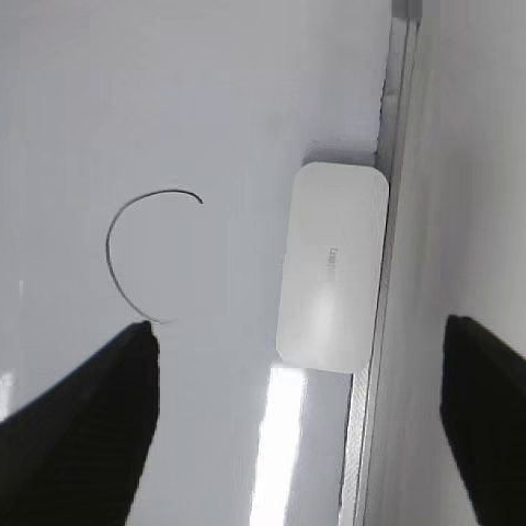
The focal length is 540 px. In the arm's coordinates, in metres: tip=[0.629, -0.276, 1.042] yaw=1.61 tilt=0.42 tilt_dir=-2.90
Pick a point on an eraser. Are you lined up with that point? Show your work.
Eraser: pixel (330, 264)
Spot straight below the gripper: (322, 274)
Offset right in the image ≈ 0.005 m
Offset up in the image ≈ 0.007 m
Image right, in the arm's axes = (cos(yaw), sin(yaw)) = (cos(1.61), sin(1.61)) = (-0.039, 0.999)
Image up, in the arm's axes = (-sin(yaw), cos(yaw)) = (-0.999, -0.039)
Move = offset right × image right + offset up × image up = 0.005 × (-0.039, 0.999) + 0.007 × (-0.999, -0.039) = (-0.007, 0.005) m
Goal = tip + move = (0.629, -0.276) + (-0.007, 0.005) = (0.622, -0.271) m
Distance to move = √((-0.007)² + 0.005²) = 0.009 m
Lined up (within 0.02 m)? 0.009 < 0.02, so yes
